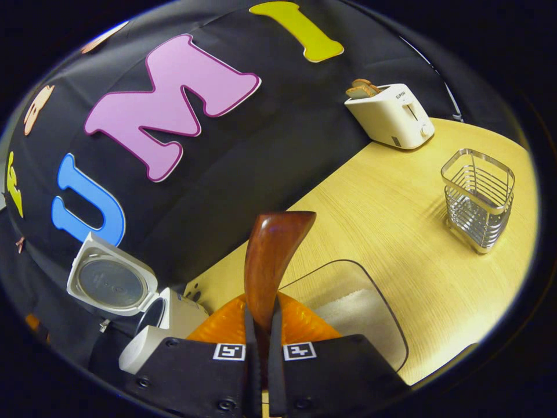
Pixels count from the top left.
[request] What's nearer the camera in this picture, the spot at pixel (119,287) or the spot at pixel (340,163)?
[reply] The spot at pixel (119,287) is closer to the camera.
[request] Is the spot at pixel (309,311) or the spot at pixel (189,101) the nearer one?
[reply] The spot at pixel (309,311), by the look of it.
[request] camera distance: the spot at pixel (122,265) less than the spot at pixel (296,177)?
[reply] yes
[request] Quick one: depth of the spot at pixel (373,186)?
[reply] Roughly 38.1 cm from the viewpoint.
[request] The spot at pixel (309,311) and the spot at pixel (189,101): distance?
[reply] They're about 44.1 cm apart.
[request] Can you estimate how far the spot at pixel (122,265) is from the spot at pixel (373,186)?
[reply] Roughly 61.4 cm.
